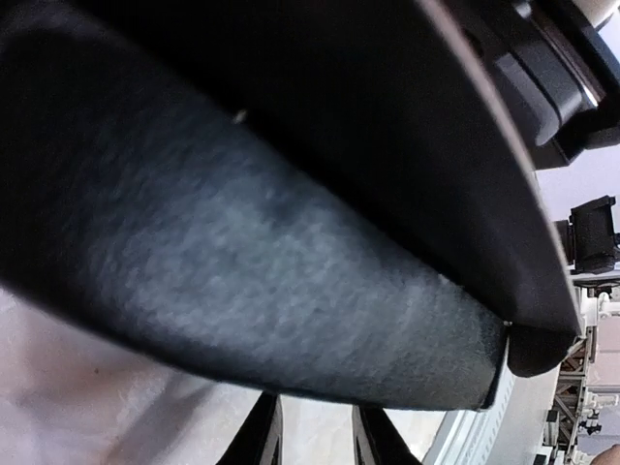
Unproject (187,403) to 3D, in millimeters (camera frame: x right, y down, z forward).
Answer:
(-43, 59, 103)

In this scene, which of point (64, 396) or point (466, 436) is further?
point (466, 436)

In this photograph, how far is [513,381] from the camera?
0.344m

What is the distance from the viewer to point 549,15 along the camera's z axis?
53mm

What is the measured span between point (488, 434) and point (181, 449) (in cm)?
32.5

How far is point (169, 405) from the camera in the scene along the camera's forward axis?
9.9 centimetres

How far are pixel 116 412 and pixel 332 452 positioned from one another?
10.6cm

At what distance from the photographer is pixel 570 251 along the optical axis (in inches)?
13.91

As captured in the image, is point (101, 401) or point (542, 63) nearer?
point (542, 63)

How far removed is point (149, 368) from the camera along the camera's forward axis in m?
0.097

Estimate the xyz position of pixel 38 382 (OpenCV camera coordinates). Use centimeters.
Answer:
(-8.0, 4.4, 7.1)

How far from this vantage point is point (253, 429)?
0.071 meters

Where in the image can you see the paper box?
[252, 243]

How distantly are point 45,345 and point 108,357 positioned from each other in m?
0.021

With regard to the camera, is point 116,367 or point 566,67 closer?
point 566,67

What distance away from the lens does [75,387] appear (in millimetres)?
79

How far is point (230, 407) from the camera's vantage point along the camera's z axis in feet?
0.373

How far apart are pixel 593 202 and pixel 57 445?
52.7cm
